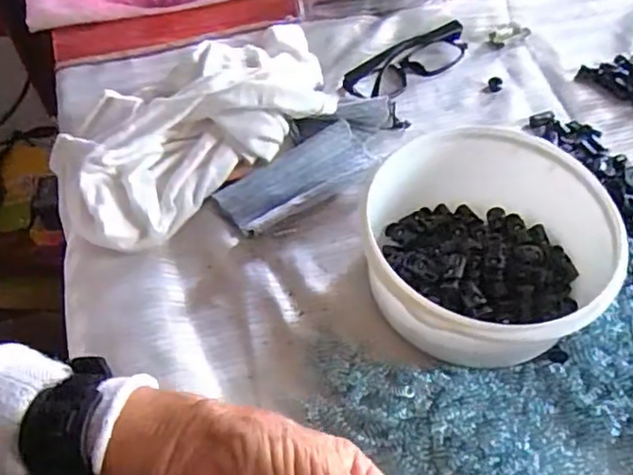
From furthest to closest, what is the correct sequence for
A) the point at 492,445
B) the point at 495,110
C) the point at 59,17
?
1. the point at 59,17
2. the point at 495,110
3. the point at 492,445

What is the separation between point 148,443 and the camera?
28.5cm

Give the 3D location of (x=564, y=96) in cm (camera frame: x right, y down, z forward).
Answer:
(22.9, -13.0, 56.5)

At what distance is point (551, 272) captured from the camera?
1.358 ft

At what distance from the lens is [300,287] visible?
17.54 inches

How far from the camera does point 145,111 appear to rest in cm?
50.9

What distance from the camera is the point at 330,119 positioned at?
0.516m

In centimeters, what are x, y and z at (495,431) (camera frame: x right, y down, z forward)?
(10.8, 11.7, 36.8)

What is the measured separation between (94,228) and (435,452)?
283mm

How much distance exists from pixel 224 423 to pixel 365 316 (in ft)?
0.530

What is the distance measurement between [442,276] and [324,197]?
12.8 cm

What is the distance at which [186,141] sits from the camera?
492 mm

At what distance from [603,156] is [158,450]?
0.402 meters

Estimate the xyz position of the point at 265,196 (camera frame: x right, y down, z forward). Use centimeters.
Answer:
(-4.0, -3.3, 49.0)

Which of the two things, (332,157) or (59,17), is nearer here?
(332,157)

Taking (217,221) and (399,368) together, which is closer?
(399,368)

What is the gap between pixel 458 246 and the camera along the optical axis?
42.5 cm

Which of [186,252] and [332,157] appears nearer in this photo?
[186,252]

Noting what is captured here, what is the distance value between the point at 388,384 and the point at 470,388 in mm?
52

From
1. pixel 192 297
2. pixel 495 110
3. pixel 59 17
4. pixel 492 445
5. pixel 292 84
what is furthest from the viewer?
pixel 59 17

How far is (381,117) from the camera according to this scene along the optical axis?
1.746ft

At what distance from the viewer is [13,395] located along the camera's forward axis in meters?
0.307

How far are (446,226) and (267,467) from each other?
0.816ft
